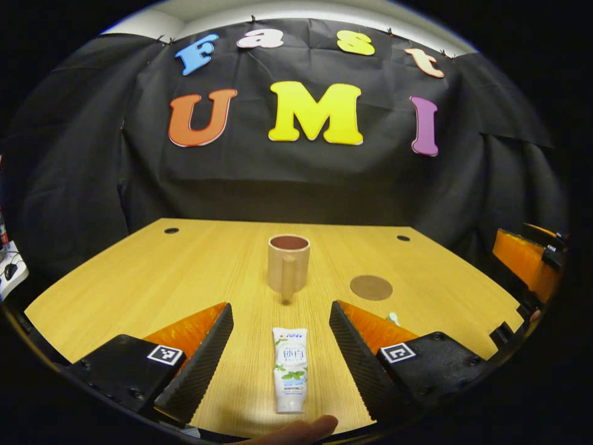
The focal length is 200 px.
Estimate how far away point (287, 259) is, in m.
0.28
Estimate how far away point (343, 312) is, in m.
0.12
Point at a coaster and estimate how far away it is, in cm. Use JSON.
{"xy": [371, 287], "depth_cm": 34.9}
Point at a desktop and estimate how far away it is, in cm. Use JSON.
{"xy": [155, 279], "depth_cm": 32.8}
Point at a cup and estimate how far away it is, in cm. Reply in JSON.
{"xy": [288, 263], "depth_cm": 28.5}
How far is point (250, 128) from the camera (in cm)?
62.8
